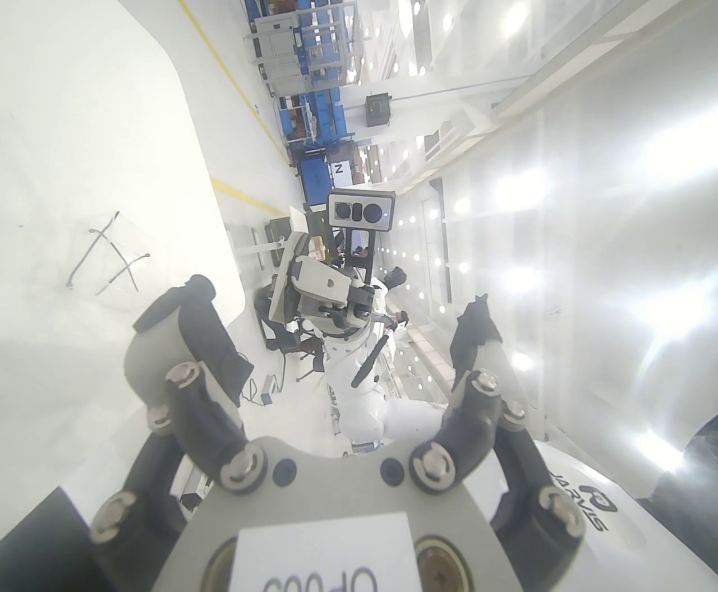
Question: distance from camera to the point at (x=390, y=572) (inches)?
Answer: ~1.7 in

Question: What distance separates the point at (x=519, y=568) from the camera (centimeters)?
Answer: ~5.4 cm

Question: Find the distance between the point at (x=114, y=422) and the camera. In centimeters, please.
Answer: ~28.8 cm

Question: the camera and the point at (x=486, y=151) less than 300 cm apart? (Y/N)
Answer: N

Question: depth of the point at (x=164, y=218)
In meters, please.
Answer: ~0.439 m

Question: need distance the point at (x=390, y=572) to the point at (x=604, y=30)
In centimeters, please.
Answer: ~535.6 cm

